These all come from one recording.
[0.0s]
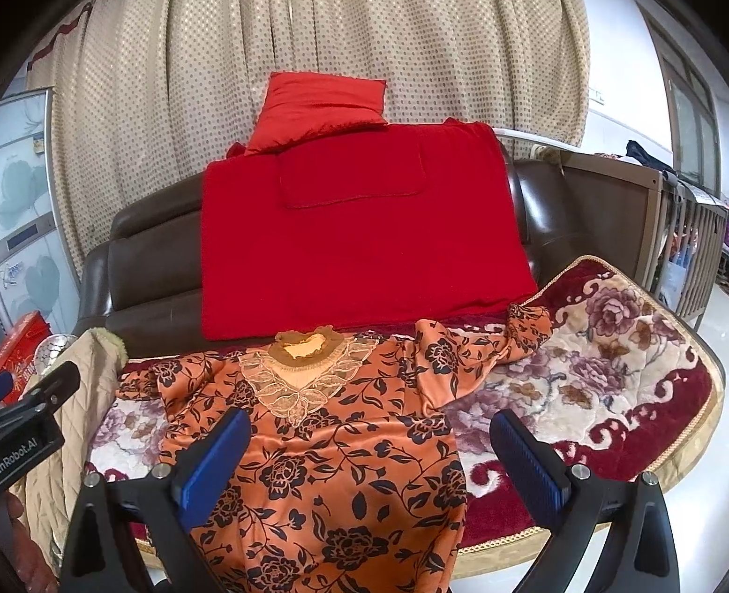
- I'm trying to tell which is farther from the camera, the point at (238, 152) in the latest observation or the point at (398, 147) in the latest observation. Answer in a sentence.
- Looking at the point at (238, 152) in the latest observation and the point at (398, 147) in the latest observation, the one further back is the point at (238, 152) in the latest observation.
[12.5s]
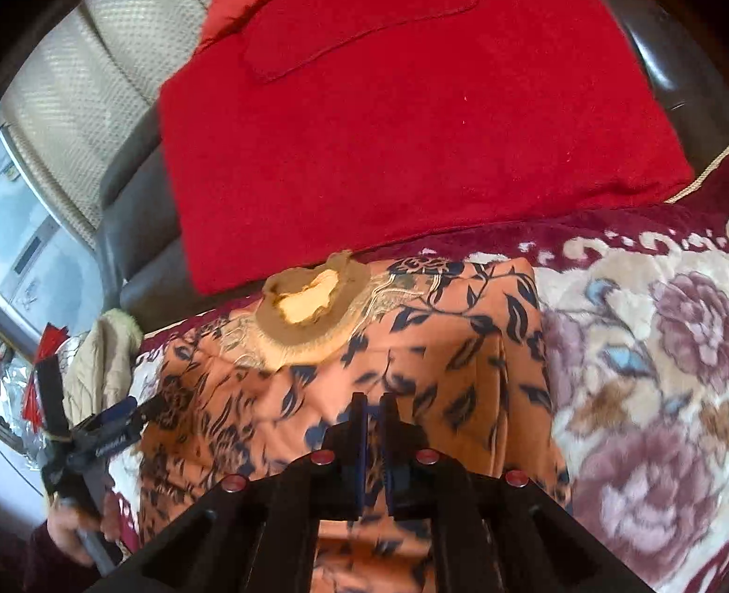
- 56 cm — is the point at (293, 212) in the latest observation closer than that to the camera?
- yes
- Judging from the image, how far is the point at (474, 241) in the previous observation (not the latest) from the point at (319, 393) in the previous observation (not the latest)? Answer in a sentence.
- The direct distance between the point at (474, 241) in the previous observation (not the latest) and the point at (319, 393) in the previous observation (not the latest) works out to 51.0 cm.
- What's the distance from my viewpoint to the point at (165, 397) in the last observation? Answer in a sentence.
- The distance between the lens and the point at (165, 397) in the last observation is 28.9 cm.
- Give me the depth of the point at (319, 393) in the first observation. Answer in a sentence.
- Along the camera's viewing axis, the point at (319, 393) in the first observation is 43.0 cm out.
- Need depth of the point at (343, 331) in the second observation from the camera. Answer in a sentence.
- Looking through the camera, the point at (343, 331) in the second observation is about 24.6 cm away.
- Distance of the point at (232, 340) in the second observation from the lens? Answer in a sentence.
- The point at (232, 340) in the second observation sits 32.0 cm from the camera.
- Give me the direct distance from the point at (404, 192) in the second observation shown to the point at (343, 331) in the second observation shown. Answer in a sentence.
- The 3D distance between the point at (404, 192) in the second observation shown and the point at (343, 331) in the second observation shown comes to 19.1 cm.
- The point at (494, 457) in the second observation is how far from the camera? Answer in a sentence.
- Seen from the camera, the point at (494, 457) in the second observation lies at a depth of 11.6 cm.
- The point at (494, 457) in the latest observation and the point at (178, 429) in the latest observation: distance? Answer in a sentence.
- From the point at (494, 457) in the latest observation to the point at (178, 429) in the latest observation it is 32.1 cm.
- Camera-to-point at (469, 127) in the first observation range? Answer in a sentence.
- Seen from the camera, the point at (469, 127) in the first observation lies at a depth of 71.8 cm.
